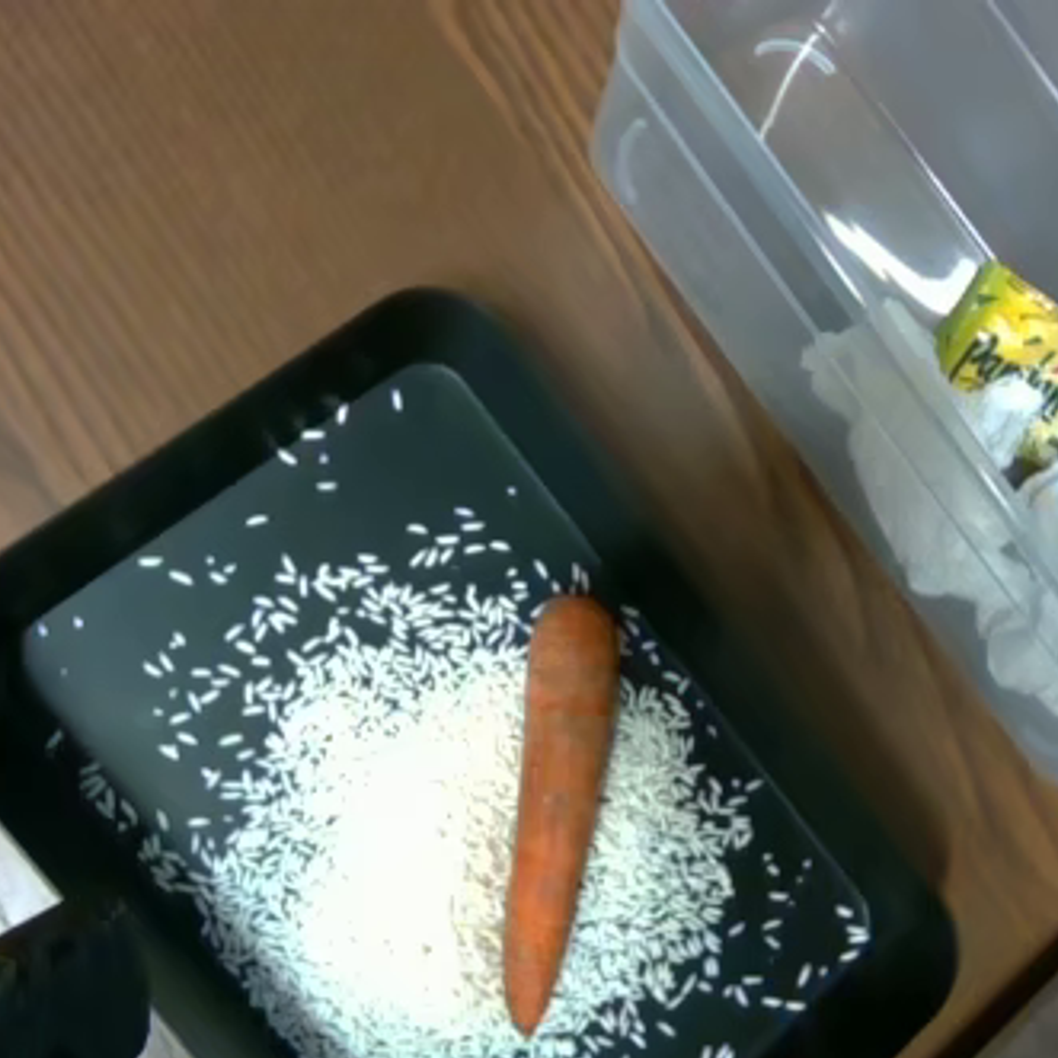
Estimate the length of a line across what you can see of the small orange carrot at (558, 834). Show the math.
Real span: about 12.7 cm
Endpoints: (542, 1019), (579, 599)
Span in the image = sqrt((579 - 542)^2 + (1019 - 599)^2) = 422 px
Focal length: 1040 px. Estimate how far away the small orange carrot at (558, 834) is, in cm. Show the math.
Depth = focal length * real span / span in the image = 1040 * 12.7 / 422 = 31.3 cm
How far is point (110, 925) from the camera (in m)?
0.09
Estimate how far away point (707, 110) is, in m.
0.27
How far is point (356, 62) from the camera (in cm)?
34.5
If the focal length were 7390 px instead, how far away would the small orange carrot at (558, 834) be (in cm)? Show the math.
Depth = focal length * real span / span in the image = 7390 * 12.7 / 422 = 222.4 cm
